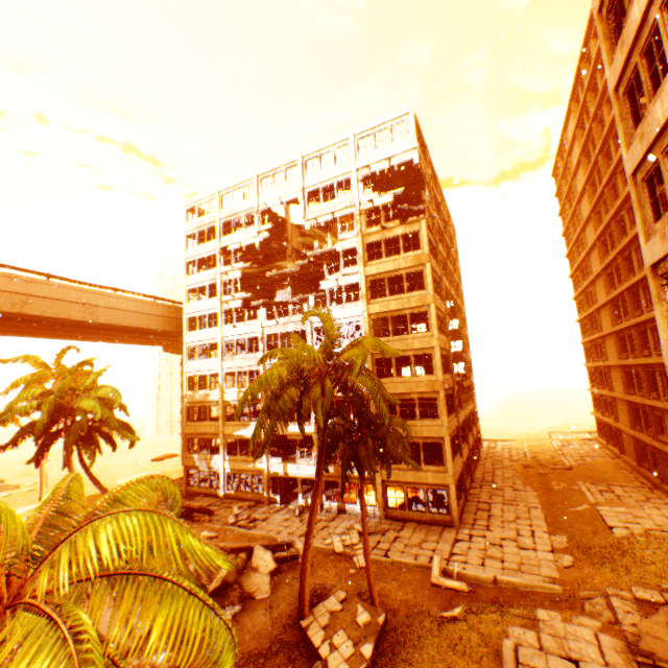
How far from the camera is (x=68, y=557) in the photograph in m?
4.18

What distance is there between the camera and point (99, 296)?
30047 mm

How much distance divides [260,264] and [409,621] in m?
34.7

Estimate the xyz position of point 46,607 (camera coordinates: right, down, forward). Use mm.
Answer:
(-3094, 2948, 3594)

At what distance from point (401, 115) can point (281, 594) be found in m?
31.6

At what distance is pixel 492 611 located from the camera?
43.6 ft

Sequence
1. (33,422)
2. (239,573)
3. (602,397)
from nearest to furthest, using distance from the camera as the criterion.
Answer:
(239,573) < (33,422) < (602,397)

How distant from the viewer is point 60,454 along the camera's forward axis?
60.3 m

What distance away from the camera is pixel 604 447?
127 ft

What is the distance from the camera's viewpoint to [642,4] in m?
8.54

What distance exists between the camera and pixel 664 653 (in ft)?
32.2

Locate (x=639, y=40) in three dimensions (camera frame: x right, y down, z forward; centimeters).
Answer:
(839, -808, 918)

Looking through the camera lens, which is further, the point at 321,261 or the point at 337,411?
the point at 321,261

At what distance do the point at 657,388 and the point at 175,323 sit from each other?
4318 cm

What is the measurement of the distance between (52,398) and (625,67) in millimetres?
31953

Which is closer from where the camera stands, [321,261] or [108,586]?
[108,586]

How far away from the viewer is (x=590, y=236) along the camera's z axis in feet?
114

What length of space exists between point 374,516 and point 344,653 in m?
12.7

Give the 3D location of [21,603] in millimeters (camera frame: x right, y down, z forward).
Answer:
(-3821, 3298, 4082)

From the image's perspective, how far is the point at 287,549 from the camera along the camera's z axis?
19609 millimetres

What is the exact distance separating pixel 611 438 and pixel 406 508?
3013cm

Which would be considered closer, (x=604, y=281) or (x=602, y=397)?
(x=604, y=281)

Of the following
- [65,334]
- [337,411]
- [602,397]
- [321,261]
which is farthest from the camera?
[602,397]
